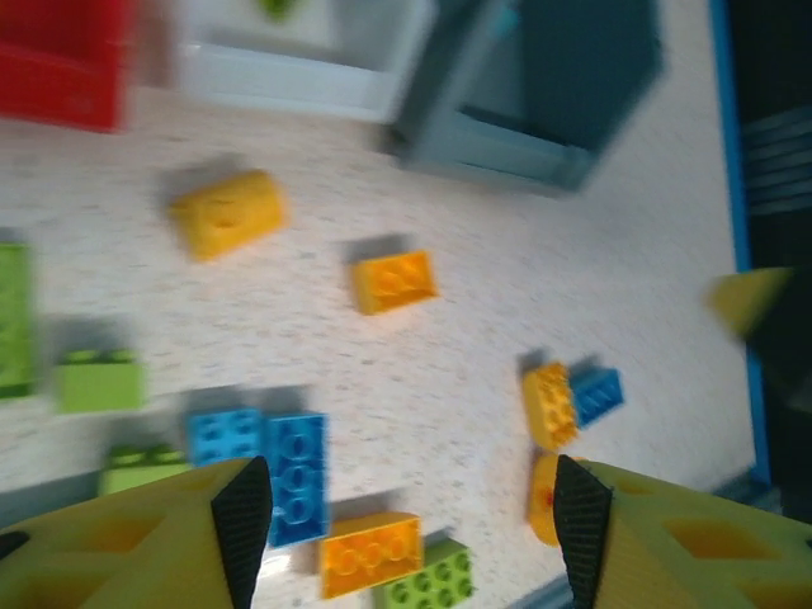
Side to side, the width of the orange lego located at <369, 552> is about 1.4 inches.
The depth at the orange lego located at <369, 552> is 10.8 inches.
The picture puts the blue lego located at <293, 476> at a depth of 10.0 inches.
